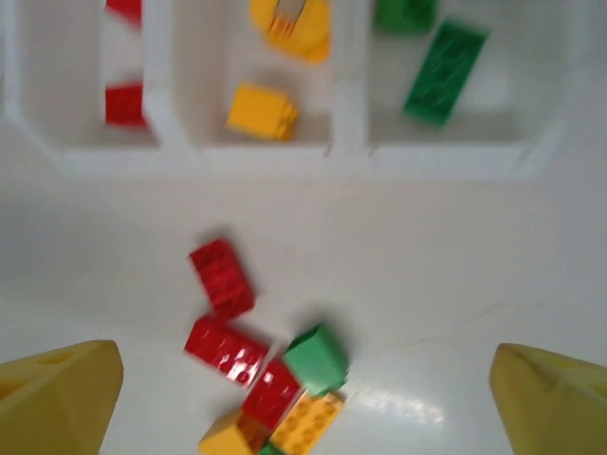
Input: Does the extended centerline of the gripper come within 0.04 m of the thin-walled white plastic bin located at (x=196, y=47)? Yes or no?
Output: No.
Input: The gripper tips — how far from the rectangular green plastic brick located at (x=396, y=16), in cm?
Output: Approx. 24.9 cm.
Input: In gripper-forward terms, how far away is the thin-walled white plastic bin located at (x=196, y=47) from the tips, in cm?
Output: Approx. 21.9 cm.
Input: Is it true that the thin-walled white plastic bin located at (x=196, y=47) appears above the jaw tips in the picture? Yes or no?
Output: Yes.
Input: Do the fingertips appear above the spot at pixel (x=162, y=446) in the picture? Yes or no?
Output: Yes.
